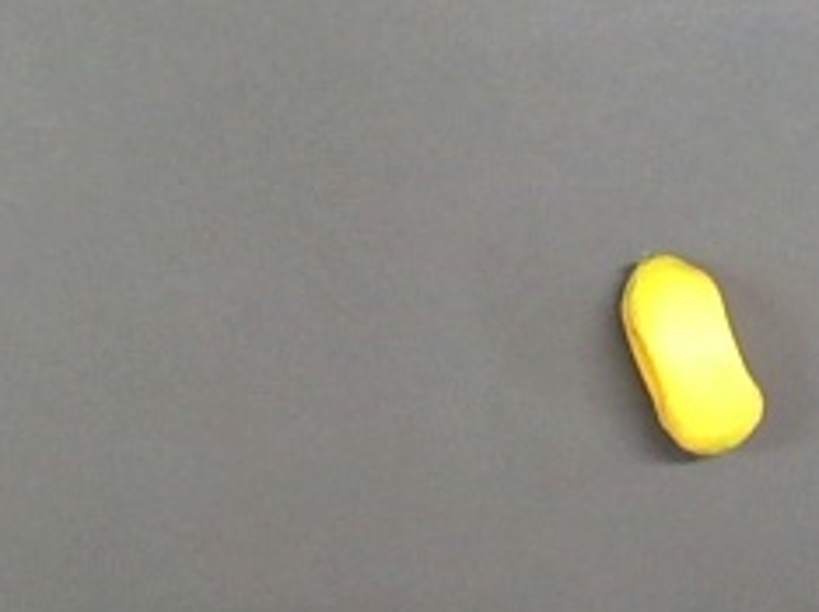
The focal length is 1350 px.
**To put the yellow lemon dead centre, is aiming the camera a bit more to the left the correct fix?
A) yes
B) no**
B

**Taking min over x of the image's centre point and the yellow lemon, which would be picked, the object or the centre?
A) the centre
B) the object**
A

